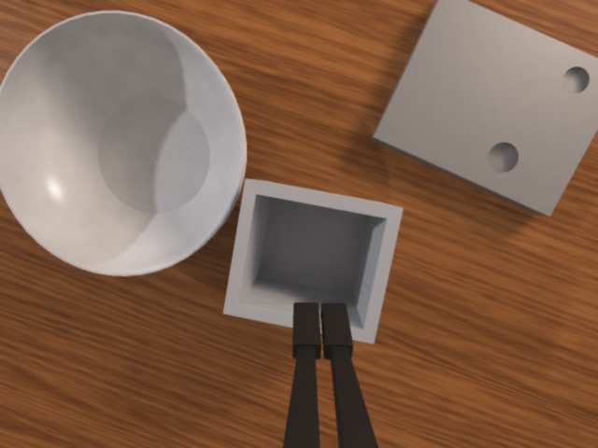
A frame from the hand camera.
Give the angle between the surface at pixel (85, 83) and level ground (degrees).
41°.

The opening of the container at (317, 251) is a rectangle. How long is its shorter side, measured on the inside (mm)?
76 mm.

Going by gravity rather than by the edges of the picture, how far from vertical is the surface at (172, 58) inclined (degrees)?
41°.

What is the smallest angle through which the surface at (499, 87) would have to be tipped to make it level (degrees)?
0°.

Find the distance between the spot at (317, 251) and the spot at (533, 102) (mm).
210 mm.

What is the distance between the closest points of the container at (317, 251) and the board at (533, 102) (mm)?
44 mm.

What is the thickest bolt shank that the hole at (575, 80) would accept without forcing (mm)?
20 mm.

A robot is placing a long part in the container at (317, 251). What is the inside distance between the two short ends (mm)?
87 mm.

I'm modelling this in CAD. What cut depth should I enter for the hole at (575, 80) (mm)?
4 mm.

